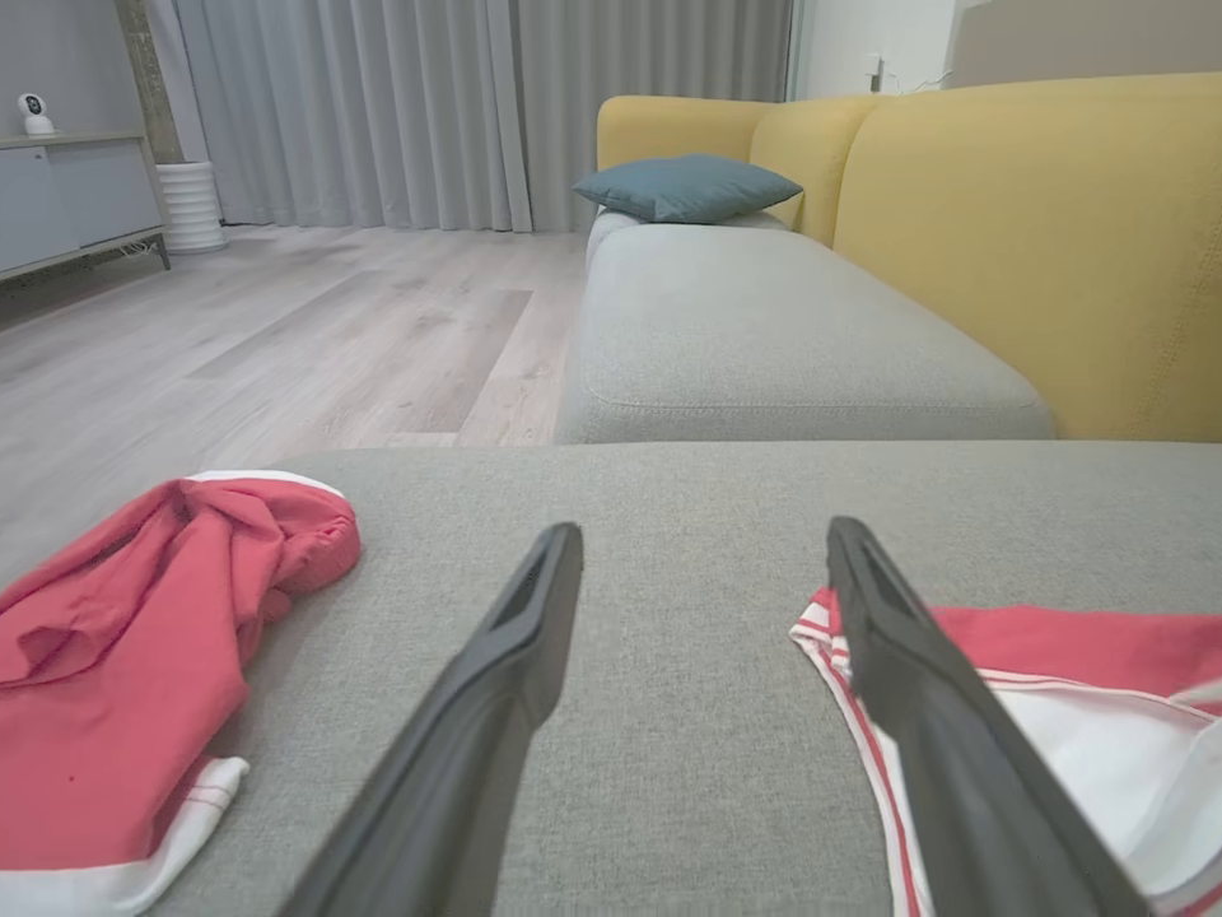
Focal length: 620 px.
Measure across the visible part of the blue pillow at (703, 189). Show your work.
Actual size ~ 65.7 cm
Edges: (574, 189), (801, 189)
Apparent size = 801 - 574 = 227 px
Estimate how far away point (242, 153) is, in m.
3.169
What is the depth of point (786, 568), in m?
0.329
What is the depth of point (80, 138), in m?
1.920
